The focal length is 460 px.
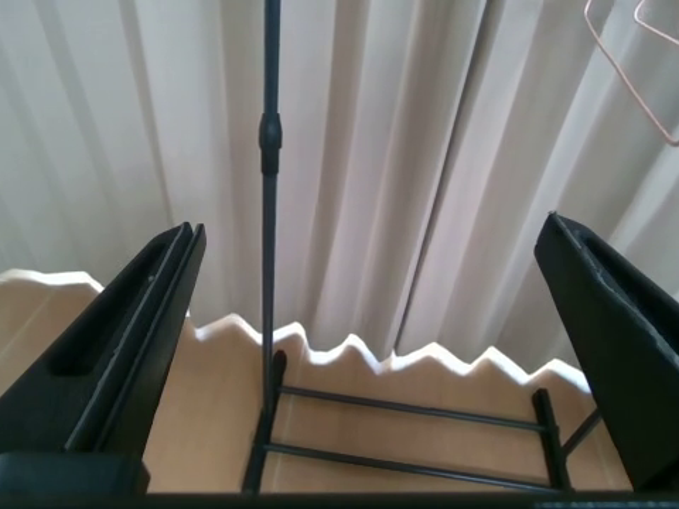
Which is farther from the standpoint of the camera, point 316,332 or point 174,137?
point 316,332

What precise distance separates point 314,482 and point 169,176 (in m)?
0.814

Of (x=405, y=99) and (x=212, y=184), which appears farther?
(x=212, y=184)

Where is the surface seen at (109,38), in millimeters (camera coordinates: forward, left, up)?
(897, 452, 424)

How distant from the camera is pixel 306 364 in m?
1.370

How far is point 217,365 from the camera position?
1.344 m

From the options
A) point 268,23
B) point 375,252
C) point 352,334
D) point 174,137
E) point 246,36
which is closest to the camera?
point 268,23

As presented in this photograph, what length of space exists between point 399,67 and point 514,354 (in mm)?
924

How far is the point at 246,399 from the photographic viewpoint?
127.1cm

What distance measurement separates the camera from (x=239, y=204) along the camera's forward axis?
112.8cm

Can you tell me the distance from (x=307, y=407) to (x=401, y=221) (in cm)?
58.1

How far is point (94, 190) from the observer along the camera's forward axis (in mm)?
1184

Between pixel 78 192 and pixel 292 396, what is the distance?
0.789 m

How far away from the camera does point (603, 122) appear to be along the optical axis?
895 mm

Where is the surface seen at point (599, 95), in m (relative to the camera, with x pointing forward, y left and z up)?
(0.843, -0.472, 0.290)

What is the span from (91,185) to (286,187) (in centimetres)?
52.9

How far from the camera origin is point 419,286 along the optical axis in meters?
1.166

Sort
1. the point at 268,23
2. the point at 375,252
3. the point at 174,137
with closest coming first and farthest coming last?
1. the point at 268,23
2. the point at 174,137
3. the point at 375,252

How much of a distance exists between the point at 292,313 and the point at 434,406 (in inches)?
19.07

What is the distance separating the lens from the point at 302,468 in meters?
1.138

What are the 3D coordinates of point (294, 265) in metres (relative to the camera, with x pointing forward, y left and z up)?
(1.225, 0.120, -0.028)

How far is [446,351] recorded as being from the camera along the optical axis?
4.641 ft

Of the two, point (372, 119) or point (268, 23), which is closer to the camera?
point (268, 23)
